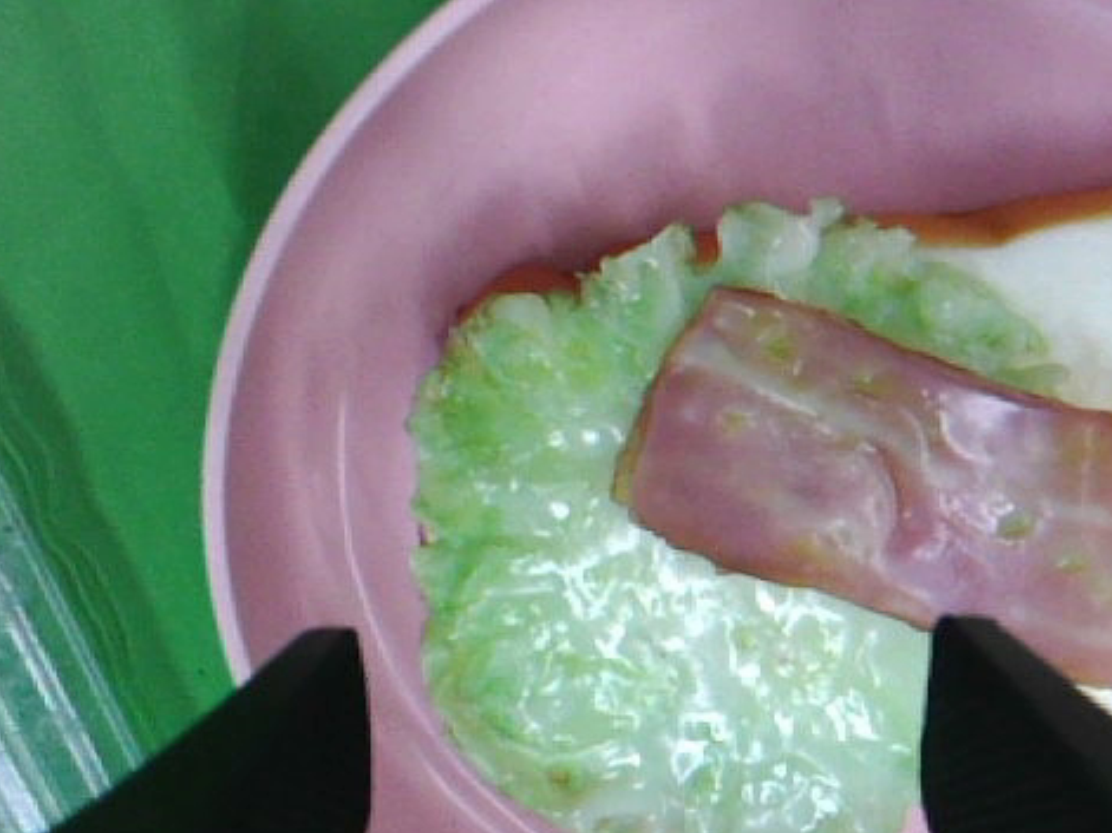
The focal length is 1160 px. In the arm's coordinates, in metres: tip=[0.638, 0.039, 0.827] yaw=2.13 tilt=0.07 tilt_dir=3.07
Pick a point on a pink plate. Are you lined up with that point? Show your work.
Pink plate: pixel (702, 48)
Where the gripper would land: (619, 473)
Gap right in the image: about 0.012 m
Gap up in the image: about 0.063 m
Image right, in the arm's axes = (cos(yaw), sin(yaw)) = (cos(2.13), sin(2.13)) = (-0.531, 0.848)
Image up, in the arm's axes = (-sin(yaw), cos(yaw)) = (-0.848, -0.531)
Move = gap right * image right + gap up * image up = 0.012 * (-0.531, 0.848) + 0.063 * (-0.848, -0.531) = (-0.060, -0.023) m
Goal = tip + move = (0.638, 0.039) + (-0.060, -0.023) = (0.578, 0.016) m
Length of the move = sqrt((-0.060)^2 + (-0.023)^2) = 0.064 m
Lined up (within 0.02 m)? 0.064 >= 0.02, so no
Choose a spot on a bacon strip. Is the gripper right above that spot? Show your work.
Bacon strip: pixel (801, 451)
Where the gripper would land: (619, 473)
Gap right in the image: about 0.029 m
Gap up in the image: about 0.004 m
Image right, in the arm's axes = (cos(yaw), sin(yaw)) = (cos(2.13), sin(2.13)) = (-0.531, 0.848)
Image up, in the arm's axes = (-sin(yaw), cos(yaw)) = (-0.848, -0.531)
Move = gap right * image right + gap up * image up = 0.029 * (-0.531, 0.848) + 0.004 * (-0.848, -0.531) = (-0.019, 0.022) m
Goal = tip + move = (0.638, 0.039) + (-0.019, 0.022) = (0.619, 0.061) m
Length of the move = sqrt((-0.019)^2 + 0.022^2) = 0.029 m
Lined up (within 0.02 m)? 0.029 >= 0.02, so no
